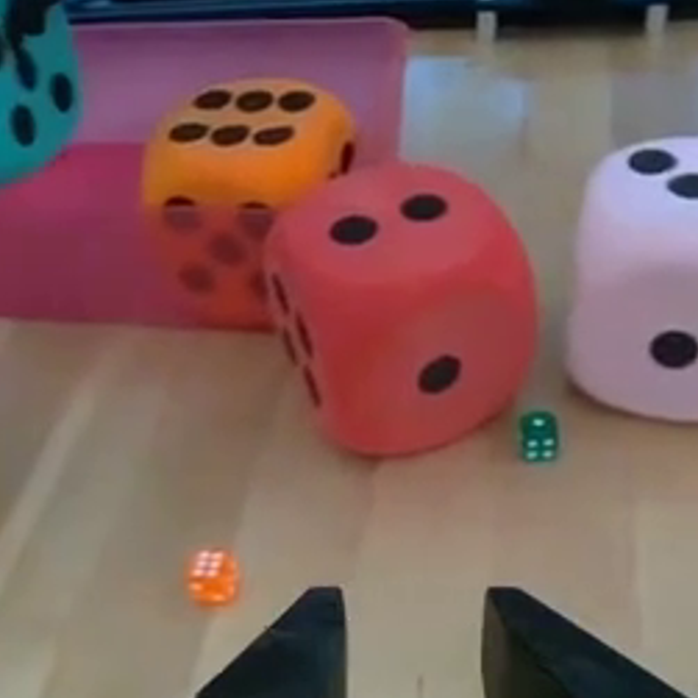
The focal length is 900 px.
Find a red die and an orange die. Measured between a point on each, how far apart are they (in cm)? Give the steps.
Red die: at (401, 276), depth ≈ 31.4 cm
Orange die: at (215, 563), depth ≈ 32.0 cm
Difference across the image ≈ 12.0 cm
Depth difference = 32.0 - 31.4 = 0.6 cm
Total distance = √(difference across the image² + depth difference²) = √(12.0² + 0.6²) = 12.0 cm
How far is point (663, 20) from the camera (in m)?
0.599
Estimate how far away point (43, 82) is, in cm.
38.3
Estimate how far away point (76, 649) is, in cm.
30.9
